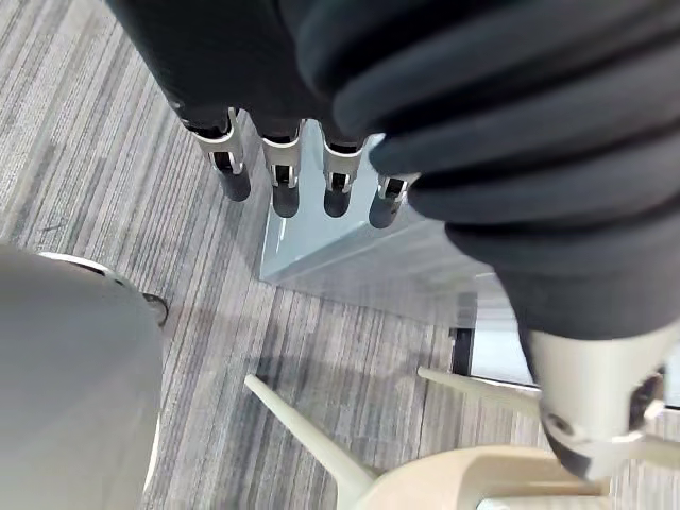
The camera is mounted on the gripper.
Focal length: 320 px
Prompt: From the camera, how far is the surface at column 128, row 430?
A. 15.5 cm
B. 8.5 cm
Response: A

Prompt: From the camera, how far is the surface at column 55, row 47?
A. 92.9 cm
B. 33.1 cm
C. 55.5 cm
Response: C

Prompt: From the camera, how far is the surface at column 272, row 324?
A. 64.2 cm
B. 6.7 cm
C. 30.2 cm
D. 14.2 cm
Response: A

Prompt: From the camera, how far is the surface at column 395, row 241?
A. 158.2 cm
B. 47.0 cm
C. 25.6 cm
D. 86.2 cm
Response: C

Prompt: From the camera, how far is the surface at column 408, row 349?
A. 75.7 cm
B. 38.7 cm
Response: A

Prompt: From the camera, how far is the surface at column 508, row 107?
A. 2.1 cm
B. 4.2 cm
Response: B

